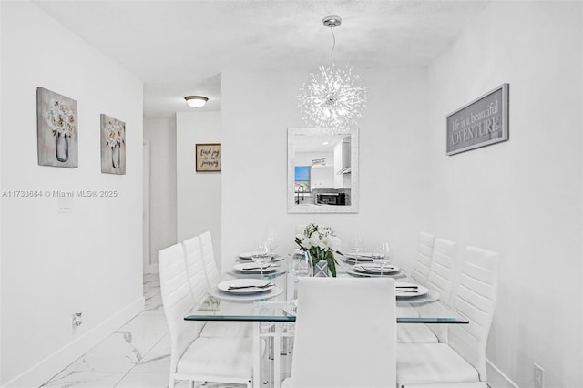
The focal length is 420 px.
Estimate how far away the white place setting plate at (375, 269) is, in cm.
276.0
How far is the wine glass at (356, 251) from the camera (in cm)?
312.5
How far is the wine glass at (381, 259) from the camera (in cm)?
258.4
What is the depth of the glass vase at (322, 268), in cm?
234.0
